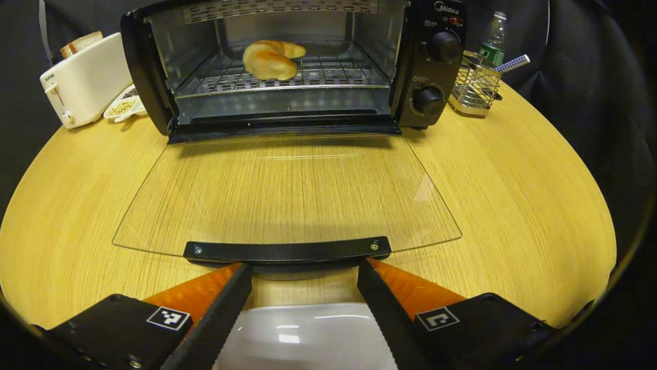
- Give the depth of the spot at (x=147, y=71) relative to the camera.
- 15.3 cm
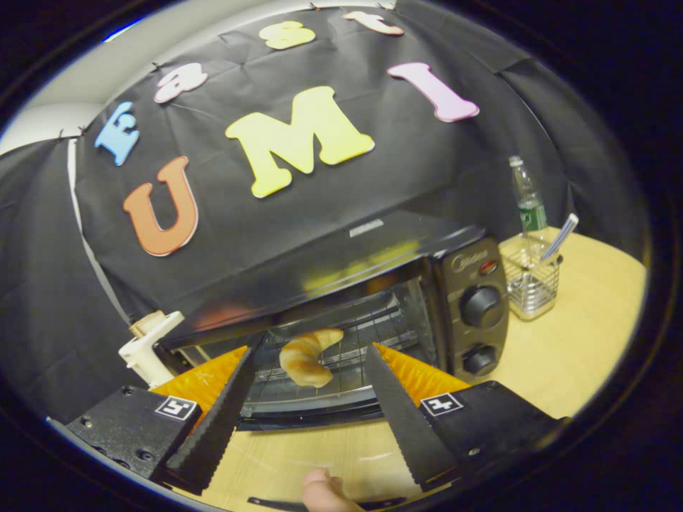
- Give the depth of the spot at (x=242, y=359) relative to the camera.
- 11.7 cm
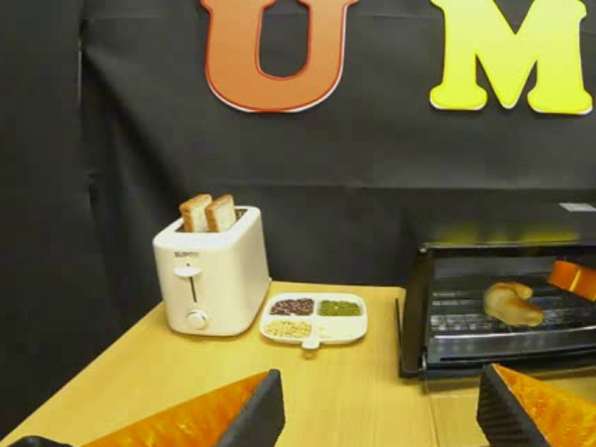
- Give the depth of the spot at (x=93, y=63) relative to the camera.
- 76.4 cm
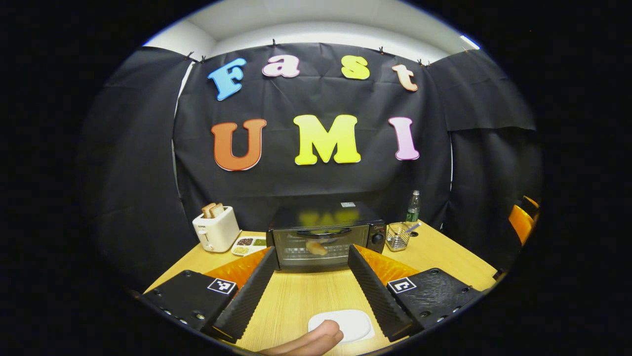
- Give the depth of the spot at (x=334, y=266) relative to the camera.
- 40.2 cm
